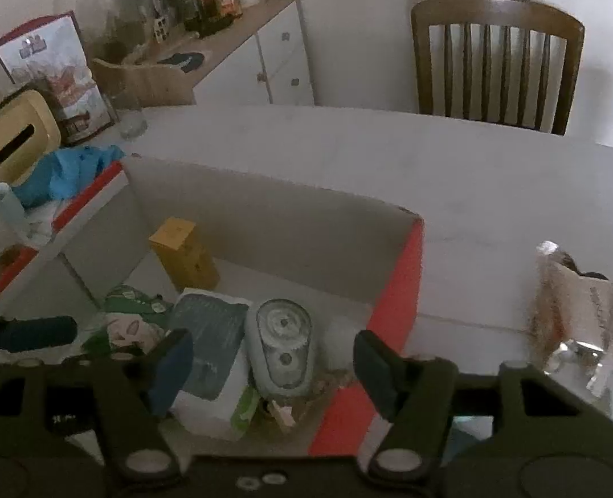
**Question:** Am I right that the point at (555, 130) is closer to the camera than the point at (344, 258), or not? Yes or no?
**Answer:** no

**Question:** Determine whether the point at (11, 93) is positioned farther from the camera than the point at (69, 209). Yes or no?
**Answer:** yes

**Question:** in the picture how much farther away the point at (322, 73) is than the point at (533, 332)
**Answer:** 90.5 centimeters

**Question:** Estimate the distance between the camera and the point at (540, 151).
**Answer:** 44.5 centimeters

**Question:** For the log: distance between the point at (11, 93) and the point at (533, 332)?
**Answer:** 70.1 centimeters

